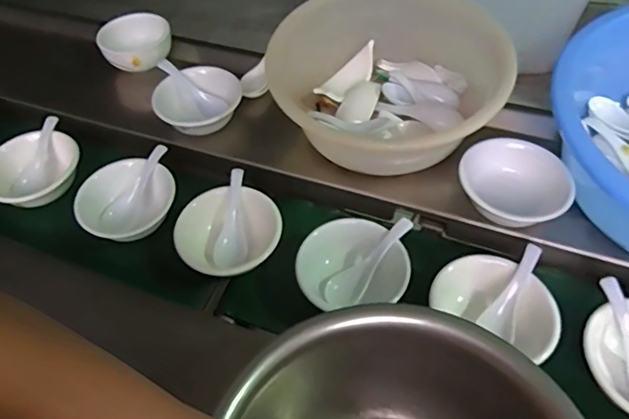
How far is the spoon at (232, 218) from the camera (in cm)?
58.3
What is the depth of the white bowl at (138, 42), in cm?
76.1
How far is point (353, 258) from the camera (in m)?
0.524
